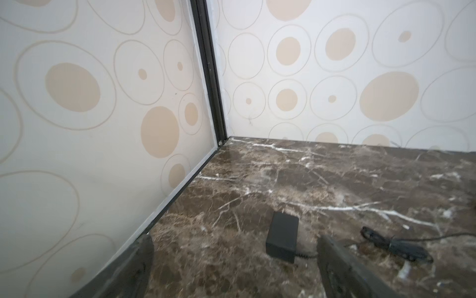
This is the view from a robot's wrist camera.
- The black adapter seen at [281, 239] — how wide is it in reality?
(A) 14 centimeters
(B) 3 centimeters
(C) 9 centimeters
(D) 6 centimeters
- B
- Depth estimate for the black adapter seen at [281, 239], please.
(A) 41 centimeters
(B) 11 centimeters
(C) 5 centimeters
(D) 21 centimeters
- D
